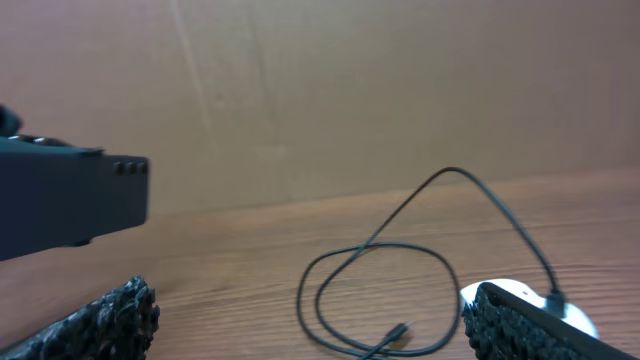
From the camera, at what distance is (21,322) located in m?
0.459

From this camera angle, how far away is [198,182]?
2.279 ft

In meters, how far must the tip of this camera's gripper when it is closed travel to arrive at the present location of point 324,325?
0.279

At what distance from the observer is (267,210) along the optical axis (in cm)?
65.2

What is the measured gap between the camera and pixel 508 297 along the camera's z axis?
0.264 ft

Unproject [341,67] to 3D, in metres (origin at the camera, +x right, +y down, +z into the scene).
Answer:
(0.042, -0.193, 0.564)

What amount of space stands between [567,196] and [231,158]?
587mm

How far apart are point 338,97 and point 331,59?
6.6 cm

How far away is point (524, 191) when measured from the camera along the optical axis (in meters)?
0.528

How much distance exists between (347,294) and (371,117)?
325 millimetres

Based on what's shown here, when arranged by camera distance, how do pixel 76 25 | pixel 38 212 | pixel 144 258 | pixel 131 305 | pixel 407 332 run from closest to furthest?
pixel 131 305 < pixel 38 212 < pixel 407 332 < pixel 144 258 < pixel 76 25

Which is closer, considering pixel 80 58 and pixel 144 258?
pixel 144 258

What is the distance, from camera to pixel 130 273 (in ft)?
1.725

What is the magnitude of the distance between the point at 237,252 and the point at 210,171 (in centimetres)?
22.6

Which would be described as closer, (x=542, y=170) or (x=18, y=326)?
(x=18, y=326)

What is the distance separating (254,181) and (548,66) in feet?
1.821

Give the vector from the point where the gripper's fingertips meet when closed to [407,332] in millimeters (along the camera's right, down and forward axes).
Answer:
(90, 117, 224)

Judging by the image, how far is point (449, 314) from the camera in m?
0.330

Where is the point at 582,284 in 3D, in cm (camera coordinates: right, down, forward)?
(27.5, 11.0, 33.3)

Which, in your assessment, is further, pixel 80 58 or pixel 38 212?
pixel 80 58

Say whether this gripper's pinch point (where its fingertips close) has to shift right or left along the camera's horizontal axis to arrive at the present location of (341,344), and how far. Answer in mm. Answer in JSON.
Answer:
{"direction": "right", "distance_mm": 24}

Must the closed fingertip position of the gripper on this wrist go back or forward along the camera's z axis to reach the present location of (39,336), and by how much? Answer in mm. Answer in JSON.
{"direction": "back", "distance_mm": 32}

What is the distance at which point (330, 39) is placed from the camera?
1.802ft

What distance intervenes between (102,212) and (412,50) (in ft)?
1.617

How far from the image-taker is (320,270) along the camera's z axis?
0.438m

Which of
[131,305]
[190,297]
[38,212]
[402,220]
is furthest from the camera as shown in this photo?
[402,220]

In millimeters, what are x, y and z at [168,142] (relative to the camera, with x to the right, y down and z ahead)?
(-309, -75, 672)
